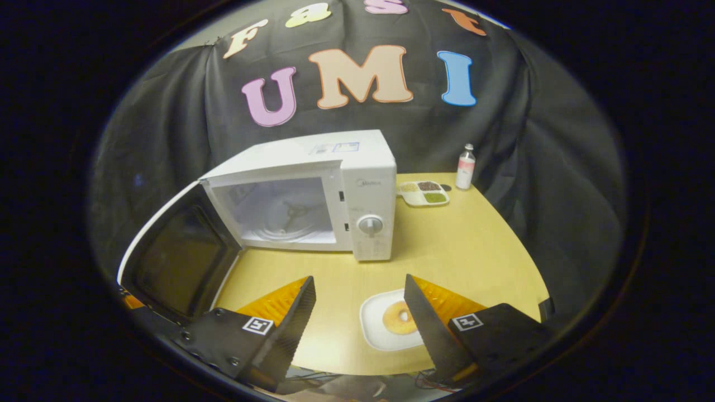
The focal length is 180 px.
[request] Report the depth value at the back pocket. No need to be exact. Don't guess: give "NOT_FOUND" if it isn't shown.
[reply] NOT_FOUND
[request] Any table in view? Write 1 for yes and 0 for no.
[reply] 1
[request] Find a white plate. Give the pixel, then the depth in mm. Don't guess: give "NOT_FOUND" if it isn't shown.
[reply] (377,326), 246 millimetres
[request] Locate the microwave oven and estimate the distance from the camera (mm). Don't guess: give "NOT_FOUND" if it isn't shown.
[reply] (335,184), 303 millimetres
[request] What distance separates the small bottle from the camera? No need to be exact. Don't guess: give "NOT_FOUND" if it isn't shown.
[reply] 540 millimetres.
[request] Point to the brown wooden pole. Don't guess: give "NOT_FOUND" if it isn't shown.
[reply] NOT_FOUND
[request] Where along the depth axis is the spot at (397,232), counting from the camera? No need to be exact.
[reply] 464 millimetres.
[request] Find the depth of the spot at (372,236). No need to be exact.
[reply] 331 millimetres.
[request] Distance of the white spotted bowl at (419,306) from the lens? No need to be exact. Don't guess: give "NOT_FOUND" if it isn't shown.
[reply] NOT_FOUND
